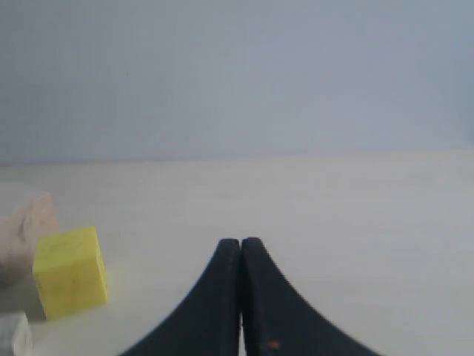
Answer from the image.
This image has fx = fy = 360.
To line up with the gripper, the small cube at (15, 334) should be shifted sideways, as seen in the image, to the right.
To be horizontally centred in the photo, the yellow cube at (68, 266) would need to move right.
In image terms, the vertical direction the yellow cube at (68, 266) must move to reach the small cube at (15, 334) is down.
